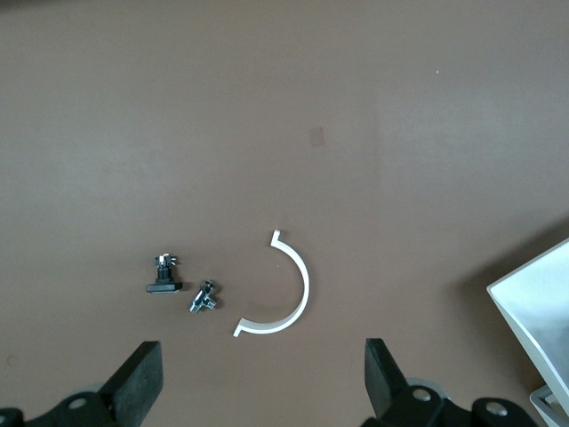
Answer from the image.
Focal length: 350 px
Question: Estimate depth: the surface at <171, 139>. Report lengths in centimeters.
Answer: 57.2 cm

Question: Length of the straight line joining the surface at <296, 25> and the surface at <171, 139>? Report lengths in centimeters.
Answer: 27.3 cm

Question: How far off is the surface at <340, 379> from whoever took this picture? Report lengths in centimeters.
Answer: 59.5 cm

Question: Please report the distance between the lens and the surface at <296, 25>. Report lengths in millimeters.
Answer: 542 mm

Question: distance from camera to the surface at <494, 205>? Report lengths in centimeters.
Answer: 55.1 cm

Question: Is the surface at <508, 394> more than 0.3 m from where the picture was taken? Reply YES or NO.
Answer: YES

